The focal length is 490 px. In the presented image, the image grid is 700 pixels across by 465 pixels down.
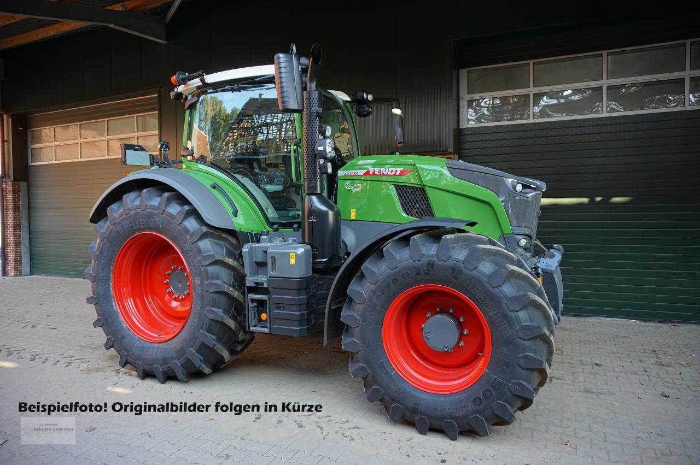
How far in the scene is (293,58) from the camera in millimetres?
3668

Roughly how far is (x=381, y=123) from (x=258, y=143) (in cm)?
396

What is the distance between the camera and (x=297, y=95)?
3.69 meters

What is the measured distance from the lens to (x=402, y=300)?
11.1 ft

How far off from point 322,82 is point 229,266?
17.5 ft

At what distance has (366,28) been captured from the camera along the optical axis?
322 inches

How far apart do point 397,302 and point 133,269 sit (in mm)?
2788

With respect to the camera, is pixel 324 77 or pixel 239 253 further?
pixel 324 77

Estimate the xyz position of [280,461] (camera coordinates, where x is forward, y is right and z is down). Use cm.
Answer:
(304, -44, 143)

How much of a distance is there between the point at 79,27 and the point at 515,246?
420 inches

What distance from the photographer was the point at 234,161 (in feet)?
15.4

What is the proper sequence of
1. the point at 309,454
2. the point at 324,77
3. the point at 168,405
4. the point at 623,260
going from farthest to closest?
the point at 324,77 > the point at 623,260 > the point at 168,405 > the point at 309,454

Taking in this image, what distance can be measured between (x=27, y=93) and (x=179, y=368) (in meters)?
11.4

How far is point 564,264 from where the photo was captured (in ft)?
24.3

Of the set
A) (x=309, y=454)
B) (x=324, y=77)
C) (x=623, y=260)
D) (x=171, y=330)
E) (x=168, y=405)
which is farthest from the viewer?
(x=324, y=77)

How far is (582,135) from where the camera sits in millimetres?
7270

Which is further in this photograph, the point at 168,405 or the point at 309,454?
the point at 168,405

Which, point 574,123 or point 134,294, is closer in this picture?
point 134,294

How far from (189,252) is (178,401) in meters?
1.22

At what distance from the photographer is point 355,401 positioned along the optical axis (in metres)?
3.94

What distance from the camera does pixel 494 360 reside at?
310cm

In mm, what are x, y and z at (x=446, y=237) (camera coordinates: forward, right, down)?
(3244, 643, 36)

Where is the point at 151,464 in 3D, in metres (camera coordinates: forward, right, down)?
(3.02, -1.23, 1.44)
